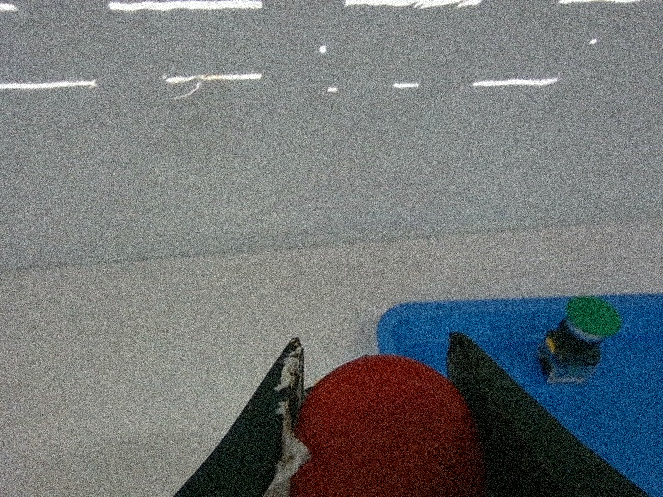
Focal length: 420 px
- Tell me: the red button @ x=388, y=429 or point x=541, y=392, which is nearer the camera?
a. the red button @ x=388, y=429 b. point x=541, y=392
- a. the red button @ x=388, y=429
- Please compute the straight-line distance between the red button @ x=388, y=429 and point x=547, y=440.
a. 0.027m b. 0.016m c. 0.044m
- a. 0.027m
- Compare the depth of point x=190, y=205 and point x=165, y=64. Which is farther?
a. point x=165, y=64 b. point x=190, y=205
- b. point x=190, y=205
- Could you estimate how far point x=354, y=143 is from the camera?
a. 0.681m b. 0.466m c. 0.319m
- b. 0.466m
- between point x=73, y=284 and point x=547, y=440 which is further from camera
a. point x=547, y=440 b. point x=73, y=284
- b. point x=73, y=284
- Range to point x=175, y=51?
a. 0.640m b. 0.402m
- b. 0.402m
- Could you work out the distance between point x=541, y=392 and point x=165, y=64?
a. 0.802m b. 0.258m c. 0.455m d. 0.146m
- c. 0.455m
